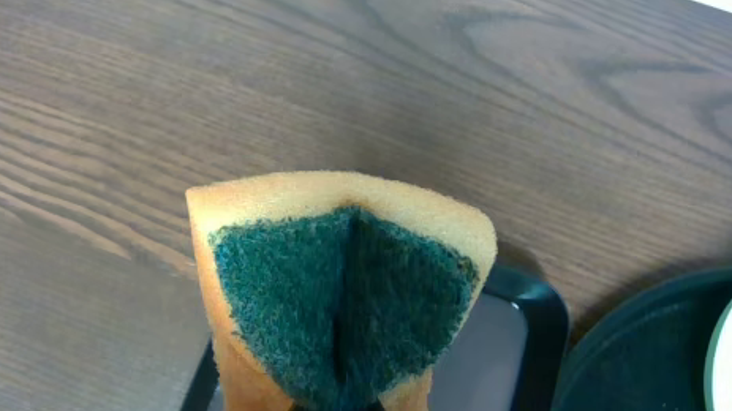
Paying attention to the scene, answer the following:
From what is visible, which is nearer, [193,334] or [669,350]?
[193,334]

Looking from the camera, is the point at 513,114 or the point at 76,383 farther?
the point at 513,114

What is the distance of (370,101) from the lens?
37.9cm

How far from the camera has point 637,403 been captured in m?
0.32

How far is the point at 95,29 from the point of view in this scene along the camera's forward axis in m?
0.37

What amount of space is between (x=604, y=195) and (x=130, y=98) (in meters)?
0.34

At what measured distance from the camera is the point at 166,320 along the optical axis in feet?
1.00

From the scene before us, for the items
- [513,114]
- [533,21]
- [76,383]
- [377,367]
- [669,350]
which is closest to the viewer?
[377,367]

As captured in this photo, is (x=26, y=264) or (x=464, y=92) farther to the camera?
(x=464, y=92)

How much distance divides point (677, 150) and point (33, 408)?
1.537 ft

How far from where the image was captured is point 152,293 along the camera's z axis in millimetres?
310

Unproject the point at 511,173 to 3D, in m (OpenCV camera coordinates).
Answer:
(0.103, -0.022, 0.373)

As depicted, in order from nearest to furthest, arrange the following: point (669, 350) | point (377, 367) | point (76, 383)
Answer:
point (377, 367) < point (76, 383) < point (669, 350)

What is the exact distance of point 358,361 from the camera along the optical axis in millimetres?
83

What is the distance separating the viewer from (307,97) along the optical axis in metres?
0.37

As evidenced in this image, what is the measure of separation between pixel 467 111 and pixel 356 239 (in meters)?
0.32

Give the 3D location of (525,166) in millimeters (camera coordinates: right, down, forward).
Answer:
(114, -27, 376)

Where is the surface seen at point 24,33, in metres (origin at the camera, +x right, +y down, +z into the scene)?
(-0.247, -0.124, 0.364)

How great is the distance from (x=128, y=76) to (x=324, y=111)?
0.465 feet

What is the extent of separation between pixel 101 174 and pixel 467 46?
0.927 ft

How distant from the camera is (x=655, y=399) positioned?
1.061ft

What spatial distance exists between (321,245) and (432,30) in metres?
0.36

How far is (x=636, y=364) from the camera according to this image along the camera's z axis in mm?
329
